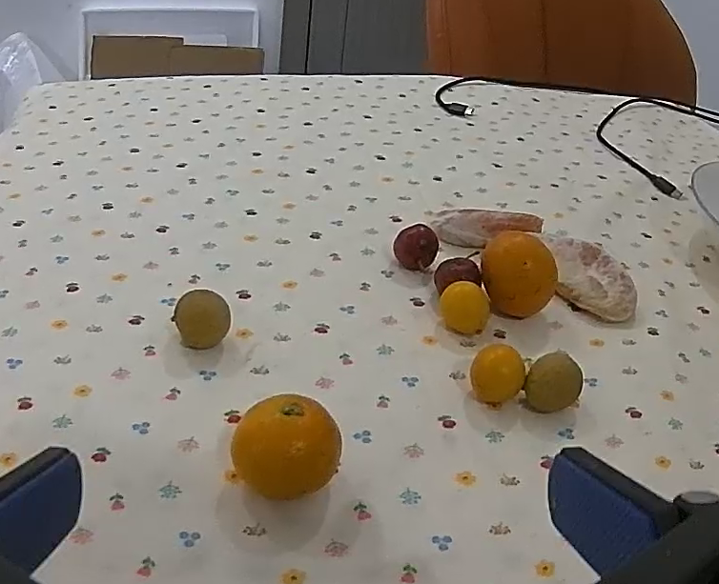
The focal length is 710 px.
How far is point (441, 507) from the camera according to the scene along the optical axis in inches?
10.37

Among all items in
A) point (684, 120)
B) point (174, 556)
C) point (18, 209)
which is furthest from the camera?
point (684, 120)

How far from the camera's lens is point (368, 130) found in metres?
0.568

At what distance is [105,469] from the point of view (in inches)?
10.16

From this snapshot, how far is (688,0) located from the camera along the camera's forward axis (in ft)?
4.832

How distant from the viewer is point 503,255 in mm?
358

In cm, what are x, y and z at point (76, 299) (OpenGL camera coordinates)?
(-14.5, -0.4, -34.6)

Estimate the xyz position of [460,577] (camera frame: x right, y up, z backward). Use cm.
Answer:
(3.6, -10.1, -23.7)

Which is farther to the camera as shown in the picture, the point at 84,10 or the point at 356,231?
the point at 84,10

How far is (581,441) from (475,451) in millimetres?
50

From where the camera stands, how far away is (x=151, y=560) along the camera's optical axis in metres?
0.228

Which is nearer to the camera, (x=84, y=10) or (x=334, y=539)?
(x=334, y=539)

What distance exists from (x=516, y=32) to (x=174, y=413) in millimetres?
728

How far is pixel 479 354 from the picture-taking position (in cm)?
31.4

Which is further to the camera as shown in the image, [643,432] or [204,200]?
[204,200]

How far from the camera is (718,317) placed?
1.304 feet

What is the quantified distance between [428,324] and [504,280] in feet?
0.147

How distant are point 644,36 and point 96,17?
1.368 m

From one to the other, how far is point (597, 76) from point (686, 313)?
63.4 cm

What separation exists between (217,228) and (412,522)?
231mm

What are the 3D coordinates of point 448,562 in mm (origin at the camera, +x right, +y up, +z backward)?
(33, -97, -242)

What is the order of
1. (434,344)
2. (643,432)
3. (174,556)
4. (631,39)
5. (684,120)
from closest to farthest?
(174,556) < (643,432) < (434,344) < (684,120) < (631,39)

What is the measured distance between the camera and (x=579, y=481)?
5.02 inches
